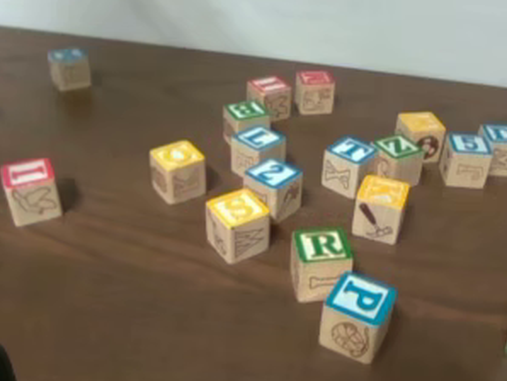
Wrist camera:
What depth does the camera see the cube at pixel 358,303 at (centimetres)? No need to be exact. Number only.
28
I'd like to know the width of the cube at pixel 358,303. Use centimetres. No need to be exact. Number only.
3
